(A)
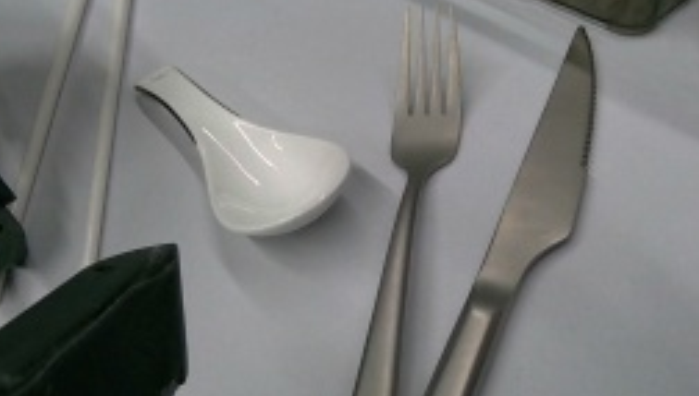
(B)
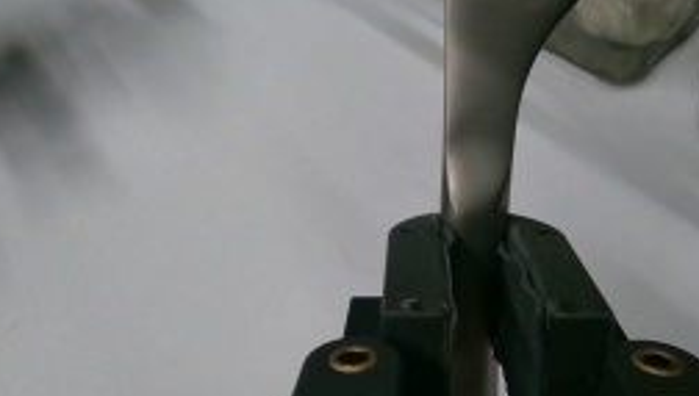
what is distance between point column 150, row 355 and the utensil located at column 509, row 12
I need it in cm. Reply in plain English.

About 18.7 centimetres.

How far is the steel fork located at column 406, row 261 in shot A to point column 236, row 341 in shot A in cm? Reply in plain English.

About 5.2 centimetres, straight-line.

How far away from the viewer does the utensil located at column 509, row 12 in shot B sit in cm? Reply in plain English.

It's 8.4 centimetres away.

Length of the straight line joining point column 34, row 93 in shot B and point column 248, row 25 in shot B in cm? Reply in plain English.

Around 13.4 centimetres, point to point.

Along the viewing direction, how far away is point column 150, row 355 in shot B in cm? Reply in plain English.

Somewhere near 22.4 centimetres.

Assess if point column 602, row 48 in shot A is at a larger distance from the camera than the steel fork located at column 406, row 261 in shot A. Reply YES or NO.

YES.

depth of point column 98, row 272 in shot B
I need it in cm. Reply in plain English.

It's about 25.8 centimetres away.

